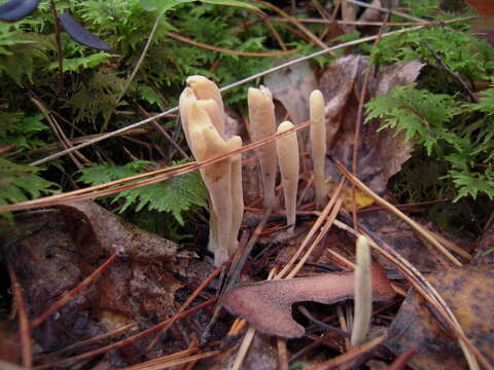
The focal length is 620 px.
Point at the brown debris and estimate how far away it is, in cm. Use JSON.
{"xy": [293, 291], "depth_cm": 16.5}
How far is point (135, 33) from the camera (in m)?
0.195
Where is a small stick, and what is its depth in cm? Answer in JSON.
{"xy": [360, 123], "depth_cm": 21.9}
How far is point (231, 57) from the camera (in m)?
0.222
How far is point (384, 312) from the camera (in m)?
0.164
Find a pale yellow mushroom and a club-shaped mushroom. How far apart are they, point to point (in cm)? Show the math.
Pale yellow mushroom: pixel (220, 173), depth ≈ 16.2 cm
Club-shaped mushroom: pixel (261, 132), depth ≈ 18.1 cm
Difference across the image ≈ 1.7 cm
Depth difference = 18.1 − 16.2 = 1.9 cm
Total distance = √(difference across the image² + depth difference²) = √(1.7² + 1.9²) = 2.5 cm
